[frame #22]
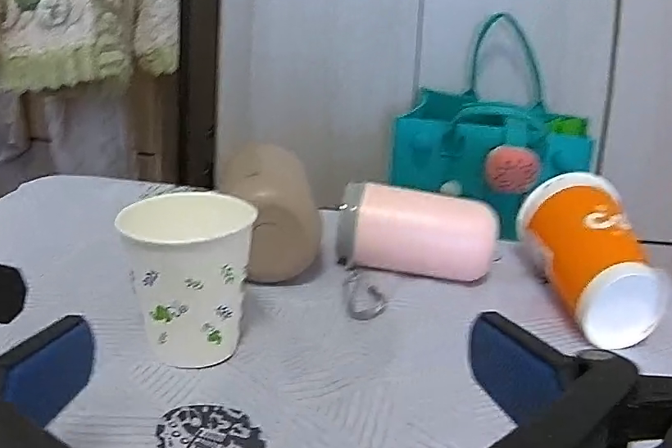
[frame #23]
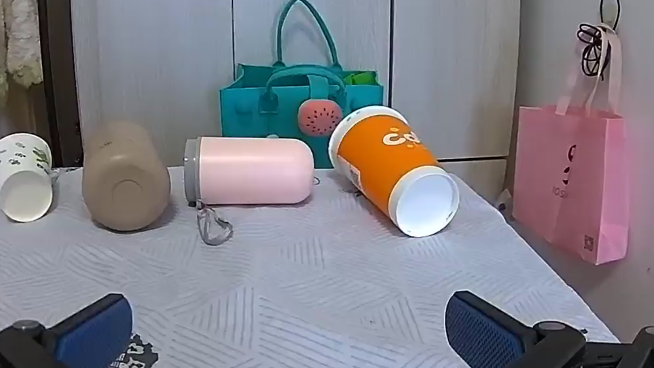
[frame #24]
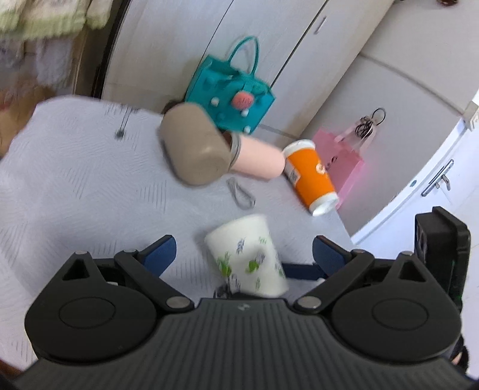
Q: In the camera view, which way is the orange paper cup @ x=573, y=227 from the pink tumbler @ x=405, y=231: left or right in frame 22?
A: right
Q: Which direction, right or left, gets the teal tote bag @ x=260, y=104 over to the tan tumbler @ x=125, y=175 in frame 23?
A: left
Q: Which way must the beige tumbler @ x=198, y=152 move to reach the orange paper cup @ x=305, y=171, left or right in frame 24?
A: right
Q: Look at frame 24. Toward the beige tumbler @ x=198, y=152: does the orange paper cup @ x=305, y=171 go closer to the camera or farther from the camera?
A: closer
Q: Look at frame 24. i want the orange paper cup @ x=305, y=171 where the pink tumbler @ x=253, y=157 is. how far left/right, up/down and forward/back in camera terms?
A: left: 3.9 in, up: 0.7 in and back: 2.3 in
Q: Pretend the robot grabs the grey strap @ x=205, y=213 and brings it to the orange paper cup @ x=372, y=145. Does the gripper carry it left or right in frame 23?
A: right
